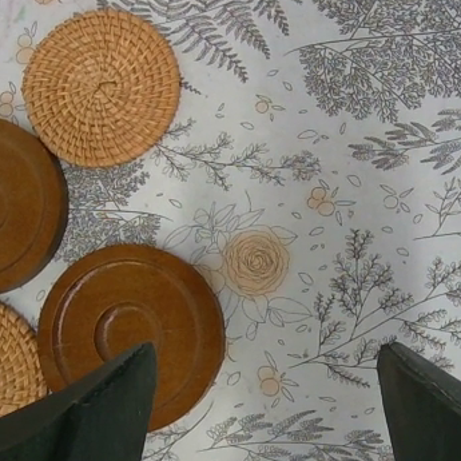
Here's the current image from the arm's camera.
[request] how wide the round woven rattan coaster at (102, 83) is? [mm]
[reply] around 96 mm
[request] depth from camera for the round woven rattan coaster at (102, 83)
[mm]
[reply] around 316 mm
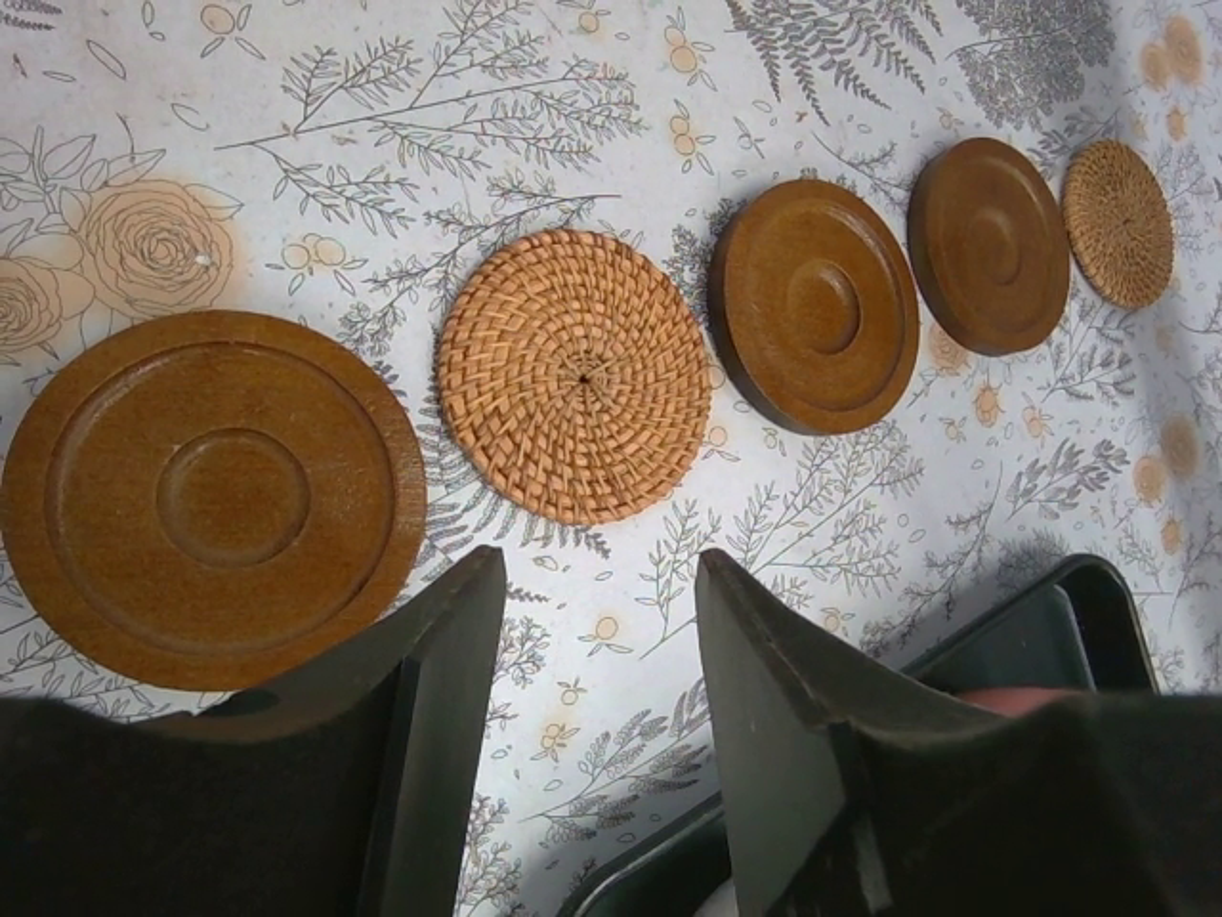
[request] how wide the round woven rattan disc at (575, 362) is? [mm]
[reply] around 105 mm
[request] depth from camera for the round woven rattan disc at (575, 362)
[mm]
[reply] around 268 mm
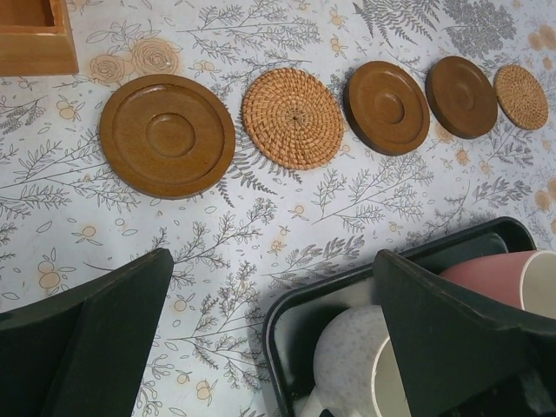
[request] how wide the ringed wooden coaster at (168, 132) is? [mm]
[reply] around 107 mm
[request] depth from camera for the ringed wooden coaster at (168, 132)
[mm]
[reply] around 285 mm
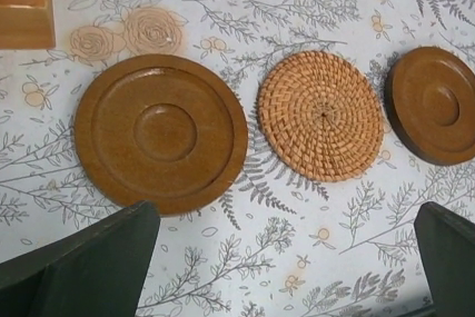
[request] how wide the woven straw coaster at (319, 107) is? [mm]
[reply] around 104 mm
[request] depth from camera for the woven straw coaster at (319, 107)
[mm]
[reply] around 336 mm
